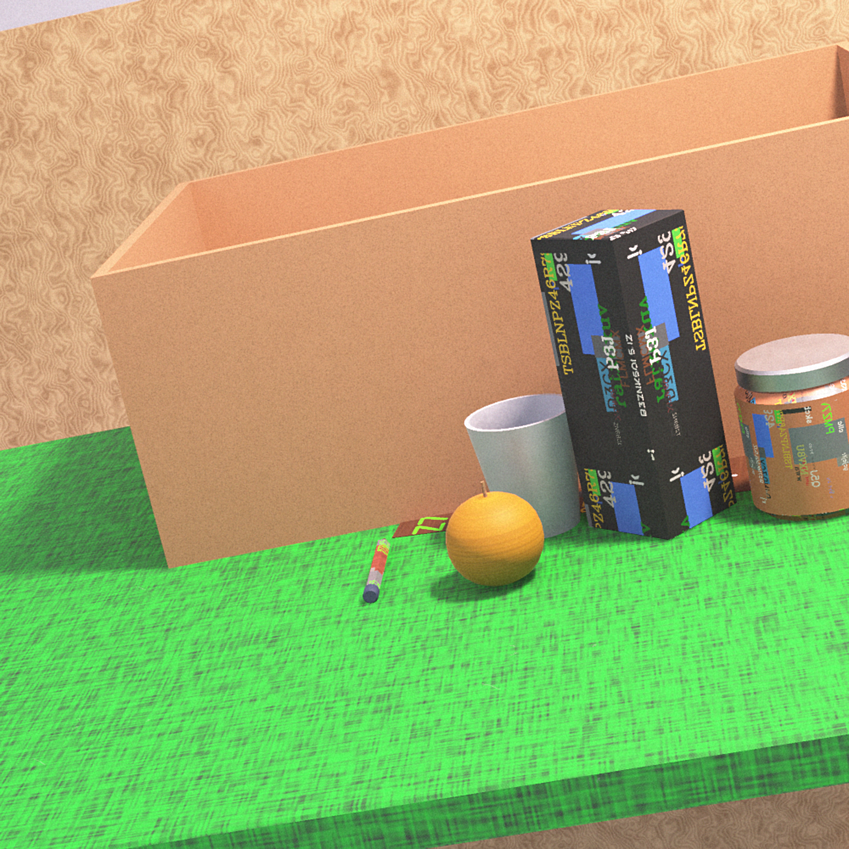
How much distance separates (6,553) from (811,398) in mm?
672

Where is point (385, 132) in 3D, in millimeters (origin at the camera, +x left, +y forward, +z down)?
(39, 1947, -297)

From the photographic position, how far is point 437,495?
1.372 meters

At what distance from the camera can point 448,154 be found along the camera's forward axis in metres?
1.692

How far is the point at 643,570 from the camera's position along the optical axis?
1191 mm

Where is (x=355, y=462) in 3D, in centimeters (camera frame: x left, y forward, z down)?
(4.9, 136.7, 2.7)

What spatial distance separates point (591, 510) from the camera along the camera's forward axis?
1278 millimetres

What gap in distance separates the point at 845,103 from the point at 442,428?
1.798 ft

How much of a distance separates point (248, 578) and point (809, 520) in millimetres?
390

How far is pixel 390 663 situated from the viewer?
1.138 meters

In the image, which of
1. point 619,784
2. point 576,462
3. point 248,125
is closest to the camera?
point 619,784

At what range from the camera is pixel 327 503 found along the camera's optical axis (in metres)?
1.377

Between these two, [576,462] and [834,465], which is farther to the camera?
[576,462]

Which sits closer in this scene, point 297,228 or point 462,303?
point 462,303

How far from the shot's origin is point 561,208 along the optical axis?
131.0cm

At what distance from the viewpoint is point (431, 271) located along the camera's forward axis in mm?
1326

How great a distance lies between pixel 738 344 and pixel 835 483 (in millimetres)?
170
